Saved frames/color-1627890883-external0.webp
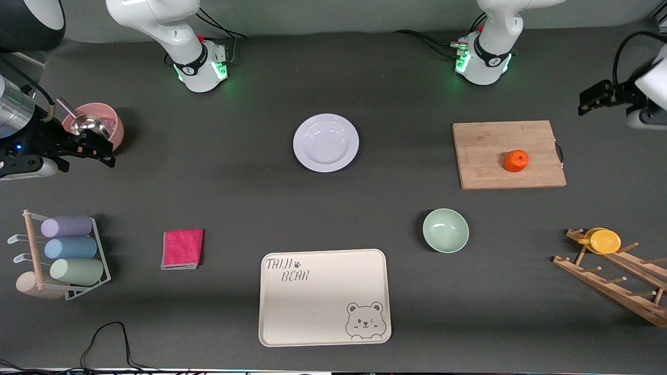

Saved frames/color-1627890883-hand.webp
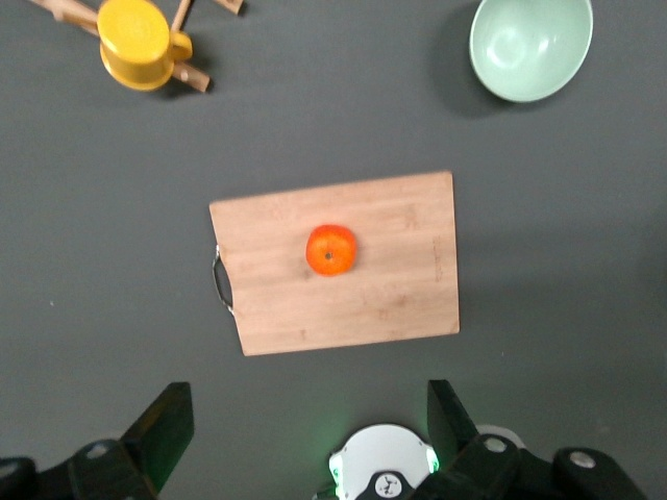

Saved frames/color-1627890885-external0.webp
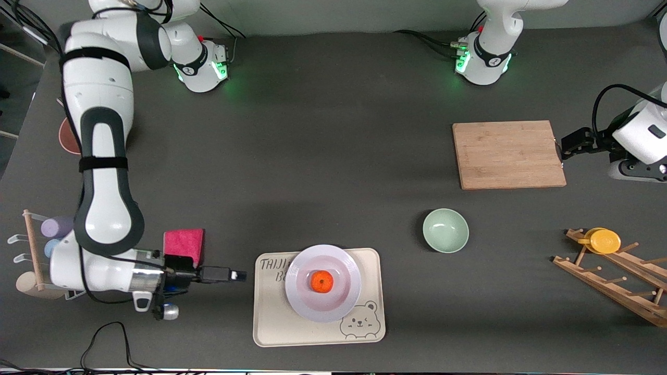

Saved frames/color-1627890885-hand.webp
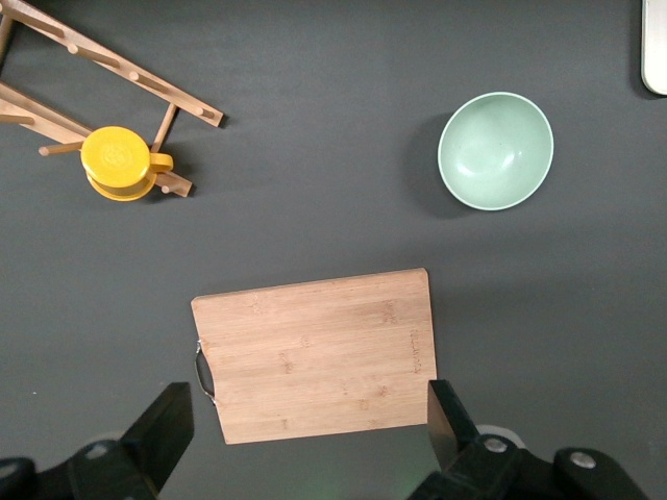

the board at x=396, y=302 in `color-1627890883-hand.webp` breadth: 12.8 in.
